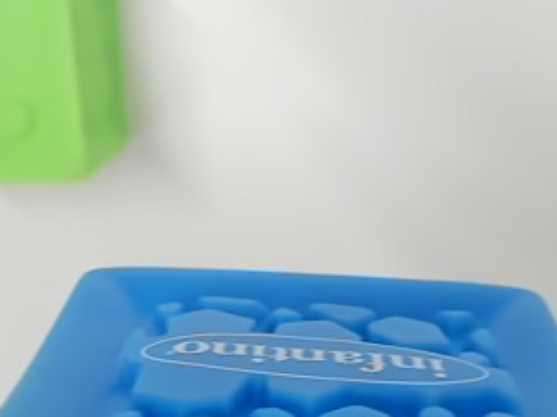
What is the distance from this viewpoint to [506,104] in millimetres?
273

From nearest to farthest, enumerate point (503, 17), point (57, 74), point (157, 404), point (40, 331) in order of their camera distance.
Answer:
point (157, 404) → point (57, 74) → point (503, 17) → point (40, 331)

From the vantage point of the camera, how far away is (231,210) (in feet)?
0.924

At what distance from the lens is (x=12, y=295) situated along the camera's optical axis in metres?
0.289

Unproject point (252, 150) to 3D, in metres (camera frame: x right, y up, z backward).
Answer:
(-0.008, 0.017, -0.277)

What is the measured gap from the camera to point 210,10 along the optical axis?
269 millimetres

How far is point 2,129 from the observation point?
22.8cm

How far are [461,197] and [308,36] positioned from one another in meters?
0.064

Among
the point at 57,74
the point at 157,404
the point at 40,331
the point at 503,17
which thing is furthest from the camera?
the point at 40,331

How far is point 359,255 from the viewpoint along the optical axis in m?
0.284

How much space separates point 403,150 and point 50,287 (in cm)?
11.3

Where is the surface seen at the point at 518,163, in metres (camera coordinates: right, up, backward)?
(0.070, 0.013, -0.276)

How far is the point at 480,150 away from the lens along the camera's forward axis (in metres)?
0.276

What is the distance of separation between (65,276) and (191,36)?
8.1 centimetres

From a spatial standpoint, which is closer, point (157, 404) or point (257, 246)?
point (157, 404)

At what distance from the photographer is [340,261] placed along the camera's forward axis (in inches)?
11.18

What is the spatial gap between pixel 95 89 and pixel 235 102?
45 millimetres

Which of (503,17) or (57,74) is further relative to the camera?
(503,17)

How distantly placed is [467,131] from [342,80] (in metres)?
0.039

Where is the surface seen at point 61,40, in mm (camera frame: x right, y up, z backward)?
(-50, 38, -224)

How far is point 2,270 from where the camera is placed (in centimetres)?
28.7

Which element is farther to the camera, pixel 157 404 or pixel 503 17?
pixel 503 17

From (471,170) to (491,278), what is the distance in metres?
0.034
